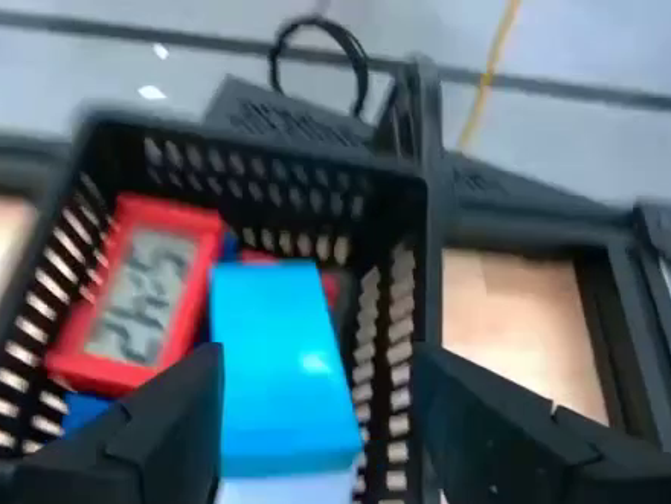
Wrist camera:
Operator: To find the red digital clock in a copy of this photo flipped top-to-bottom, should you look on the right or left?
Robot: left
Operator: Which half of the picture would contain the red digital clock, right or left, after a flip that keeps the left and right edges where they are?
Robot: left
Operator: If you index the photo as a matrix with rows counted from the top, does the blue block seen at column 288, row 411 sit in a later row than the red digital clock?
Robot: yes
